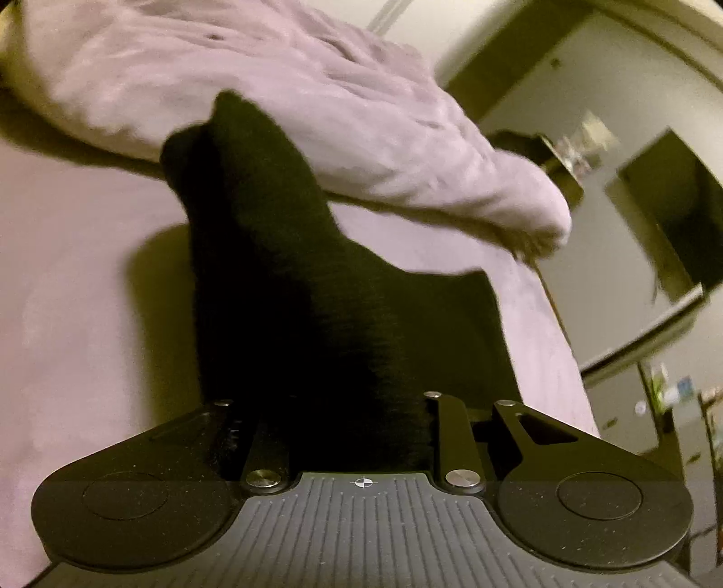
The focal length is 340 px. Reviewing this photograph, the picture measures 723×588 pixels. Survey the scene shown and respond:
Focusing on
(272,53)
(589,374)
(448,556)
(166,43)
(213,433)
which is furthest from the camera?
(589,374)

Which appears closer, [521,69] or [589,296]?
[589,296]

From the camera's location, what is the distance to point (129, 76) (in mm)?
259

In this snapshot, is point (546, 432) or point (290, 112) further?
point (290, 112)

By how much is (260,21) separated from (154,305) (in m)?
0.676

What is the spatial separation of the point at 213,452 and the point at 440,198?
0.561 metres

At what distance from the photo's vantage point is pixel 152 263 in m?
0.281

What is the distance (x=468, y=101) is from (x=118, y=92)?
3.419 m

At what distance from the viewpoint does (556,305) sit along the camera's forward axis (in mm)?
1955

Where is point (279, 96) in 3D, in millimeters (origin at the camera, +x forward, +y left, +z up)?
(362, 106, 255)

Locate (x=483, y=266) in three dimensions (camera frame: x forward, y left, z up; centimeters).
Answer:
(62.9, -24.1, 5.8)

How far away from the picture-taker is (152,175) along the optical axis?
1.073 ft

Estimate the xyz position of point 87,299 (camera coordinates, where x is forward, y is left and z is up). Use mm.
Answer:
(224, 246, -3)

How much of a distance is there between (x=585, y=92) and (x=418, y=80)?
6.918 ft

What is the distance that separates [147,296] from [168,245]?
0.065 meters

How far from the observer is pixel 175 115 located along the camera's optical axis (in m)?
0.300

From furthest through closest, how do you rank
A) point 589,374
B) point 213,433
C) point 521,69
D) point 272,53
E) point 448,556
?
point 521,69, point 589,374, point 272,53, point 213,433, point 448,556

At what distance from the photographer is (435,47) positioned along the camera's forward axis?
1.560m

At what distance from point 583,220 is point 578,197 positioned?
16.5 cm

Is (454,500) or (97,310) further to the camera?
(97,310)

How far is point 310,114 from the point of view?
380 mm

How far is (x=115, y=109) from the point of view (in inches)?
10.05

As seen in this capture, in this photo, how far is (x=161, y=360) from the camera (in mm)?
245
